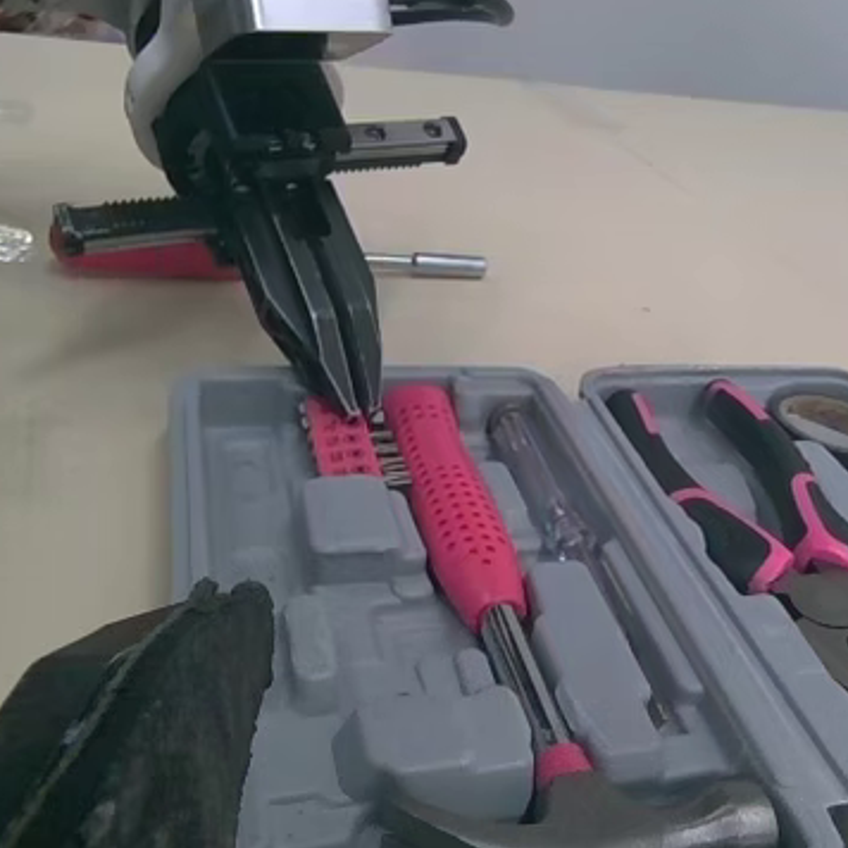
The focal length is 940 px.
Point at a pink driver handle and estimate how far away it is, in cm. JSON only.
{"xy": [470, 546], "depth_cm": 23.2}
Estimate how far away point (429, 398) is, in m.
0.278
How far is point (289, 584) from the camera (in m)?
0.225
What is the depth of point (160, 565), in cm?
23.2
